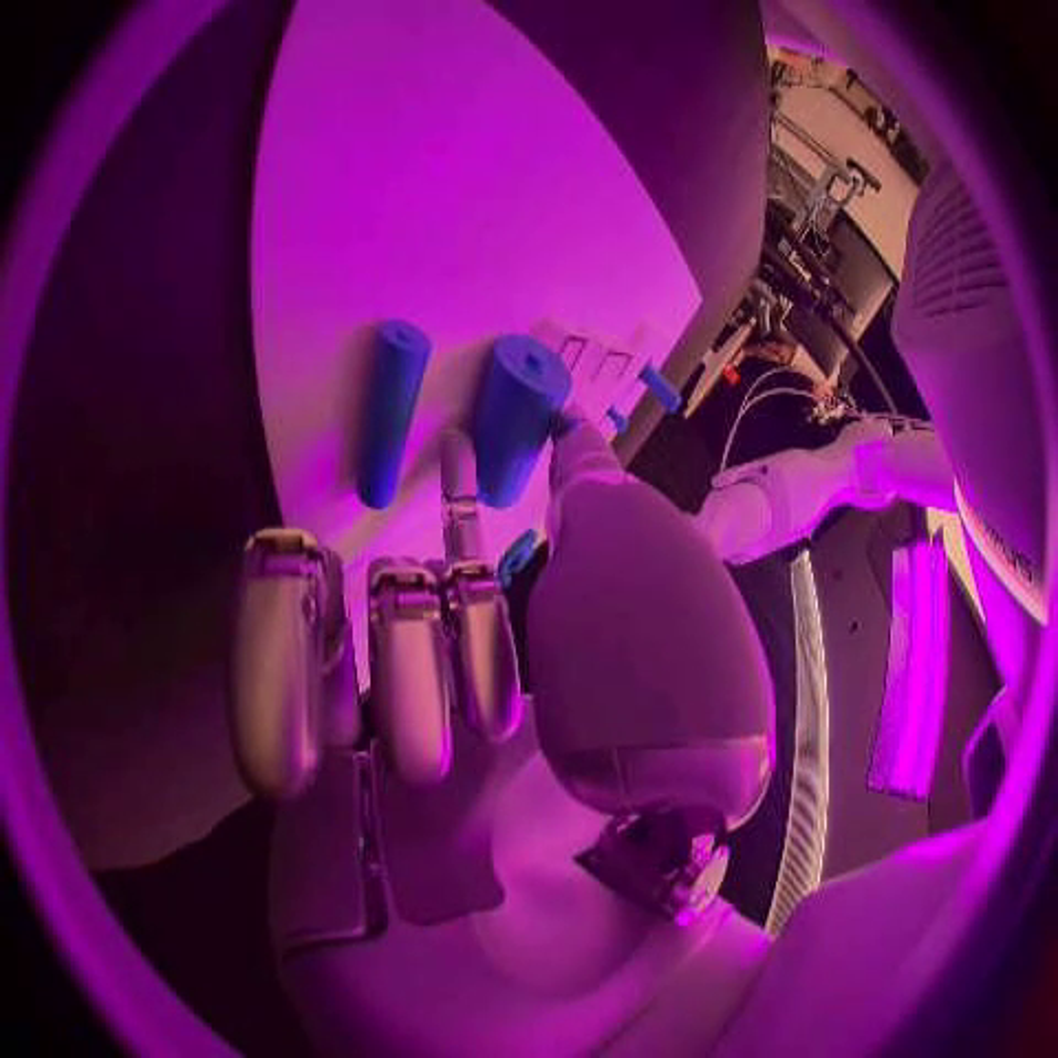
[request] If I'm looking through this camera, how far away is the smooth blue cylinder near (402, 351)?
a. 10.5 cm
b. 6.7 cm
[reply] b. 6.7 cm
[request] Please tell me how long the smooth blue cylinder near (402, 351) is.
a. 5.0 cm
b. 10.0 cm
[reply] a. 5.0 cm
